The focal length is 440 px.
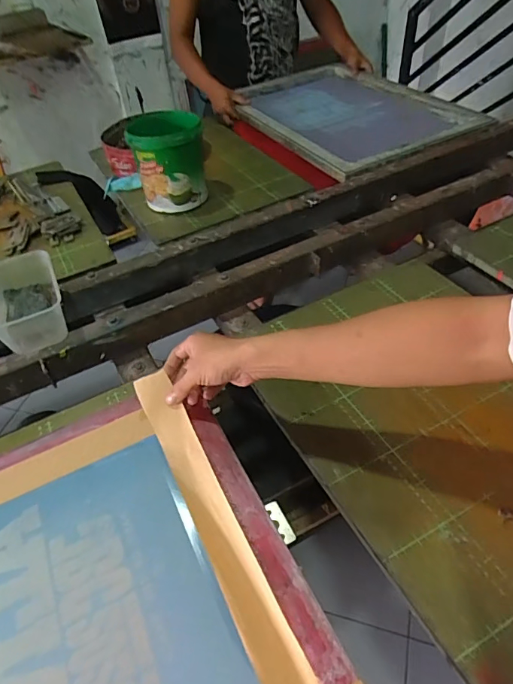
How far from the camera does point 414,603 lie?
0.44 metres

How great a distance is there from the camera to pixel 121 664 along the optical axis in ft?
1.25

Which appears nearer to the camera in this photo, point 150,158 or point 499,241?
point 499,241

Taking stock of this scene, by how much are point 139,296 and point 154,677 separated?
0.64 m

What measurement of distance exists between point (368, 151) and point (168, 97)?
1.69m

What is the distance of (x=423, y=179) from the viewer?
1.05m

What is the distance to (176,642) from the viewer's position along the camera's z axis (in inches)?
15.40

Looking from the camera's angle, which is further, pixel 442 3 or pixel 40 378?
pixel 442 3

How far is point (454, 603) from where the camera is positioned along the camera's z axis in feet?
1.41

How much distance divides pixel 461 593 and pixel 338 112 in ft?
4.15

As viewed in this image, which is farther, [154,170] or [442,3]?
[442,3]

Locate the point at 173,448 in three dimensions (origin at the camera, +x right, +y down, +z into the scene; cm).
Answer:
(-10.3, 13.2, 53.8)

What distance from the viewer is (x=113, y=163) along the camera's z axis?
116.5cm

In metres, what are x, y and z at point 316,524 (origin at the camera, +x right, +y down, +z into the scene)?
(0.155, 0.479, 1.133)

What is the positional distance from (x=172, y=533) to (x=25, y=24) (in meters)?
2.36

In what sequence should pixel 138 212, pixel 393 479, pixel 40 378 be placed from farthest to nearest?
pixel 138 212 → pixel 40 378 → pixel 393 479

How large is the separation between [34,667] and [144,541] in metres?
0.14

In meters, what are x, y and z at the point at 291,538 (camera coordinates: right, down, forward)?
(0.038, 0.217, 0.476)

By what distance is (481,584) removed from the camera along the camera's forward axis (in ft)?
1.45

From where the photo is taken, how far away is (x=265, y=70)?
1472mm

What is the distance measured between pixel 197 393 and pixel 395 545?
0.972 feet

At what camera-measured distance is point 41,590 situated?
43.5cm

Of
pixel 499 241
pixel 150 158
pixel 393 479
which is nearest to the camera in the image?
pixel 393 479
